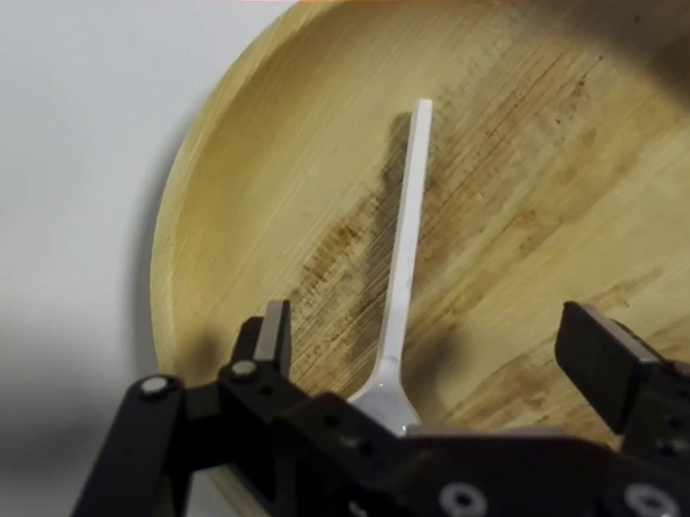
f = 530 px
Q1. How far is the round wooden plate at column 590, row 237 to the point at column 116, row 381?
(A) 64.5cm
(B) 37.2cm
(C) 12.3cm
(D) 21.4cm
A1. D

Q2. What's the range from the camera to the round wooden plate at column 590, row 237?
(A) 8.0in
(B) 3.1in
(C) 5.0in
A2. A

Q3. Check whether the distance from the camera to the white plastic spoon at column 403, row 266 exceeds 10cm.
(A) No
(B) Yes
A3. B

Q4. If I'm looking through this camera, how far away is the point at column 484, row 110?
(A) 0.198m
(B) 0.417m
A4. A

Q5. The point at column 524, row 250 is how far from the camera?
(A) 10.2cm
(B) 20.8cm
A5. B

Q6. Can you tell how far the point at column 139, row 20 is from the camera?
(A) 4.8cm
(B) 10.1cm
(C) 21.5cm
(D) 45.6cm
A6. C

